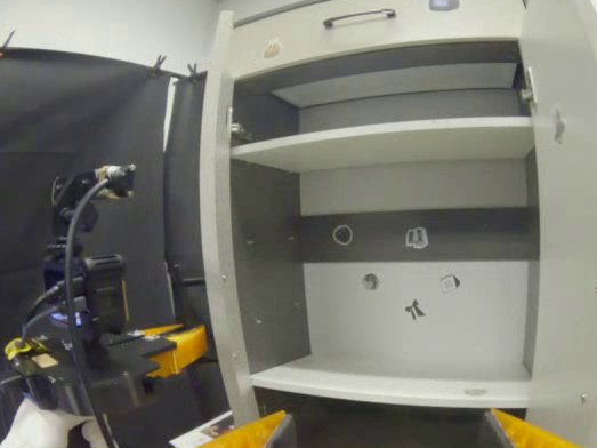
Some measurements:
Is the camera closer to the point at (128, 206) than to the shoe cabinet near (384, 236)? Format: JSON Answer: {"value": false}
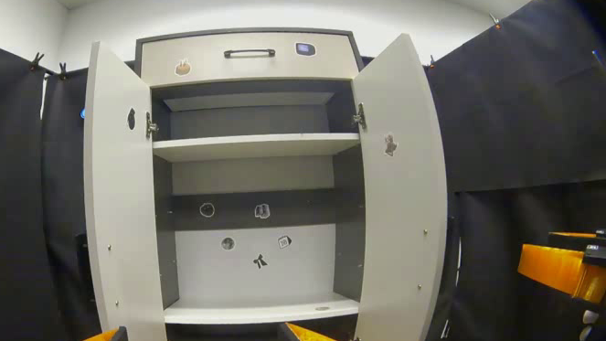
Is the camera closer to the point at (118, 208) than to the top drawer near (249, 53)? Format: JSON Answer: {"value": true}
